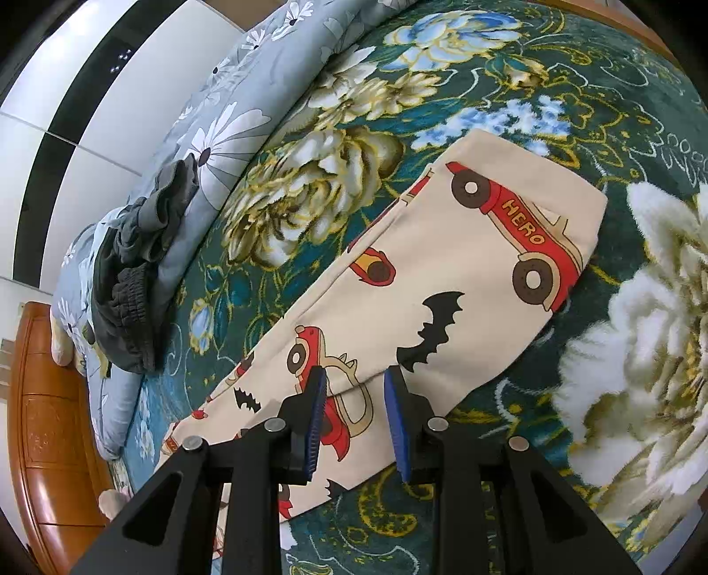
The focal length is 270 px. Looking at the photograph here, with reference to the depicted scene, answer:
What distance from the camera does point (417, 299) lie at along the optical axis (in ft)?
0.516

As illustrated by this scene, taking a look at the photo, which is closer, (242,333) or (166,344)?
(242,333)

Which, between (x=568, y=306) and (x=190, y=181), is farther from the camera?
(x=190, y=181)

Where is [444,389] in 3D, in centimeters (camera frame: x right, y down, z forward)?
(5.0, 4.7, 14.1)

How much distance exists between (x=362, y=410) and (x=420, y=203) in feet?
0.458

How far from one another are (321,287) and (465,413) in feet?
0.428

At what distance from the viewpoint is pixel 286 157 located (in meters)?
0.284

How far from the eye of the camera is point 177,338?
348 millimetres

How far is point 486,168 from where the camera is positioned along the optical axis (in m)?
0.148

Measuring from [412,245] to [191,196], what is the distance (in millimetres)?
328

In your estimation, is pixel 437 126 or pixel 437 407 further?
pixel 437 126

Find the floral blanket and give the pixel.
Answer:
[575, 79]

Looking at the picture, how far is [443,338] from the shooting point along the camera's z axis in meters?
0.144

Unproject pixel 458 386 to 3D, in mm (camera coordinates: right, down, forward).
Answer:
(57, 45, 137)

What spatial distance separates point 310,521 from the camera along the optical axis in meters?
0.167

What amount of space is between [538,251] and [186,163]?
1.498 ft

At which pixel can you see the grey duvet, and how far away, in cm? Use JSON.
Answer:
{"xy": [212, 124], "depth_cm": 32.9}

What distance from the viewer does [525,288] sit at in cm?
12.4

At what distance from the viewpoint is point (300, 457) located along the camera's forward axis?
0.069m
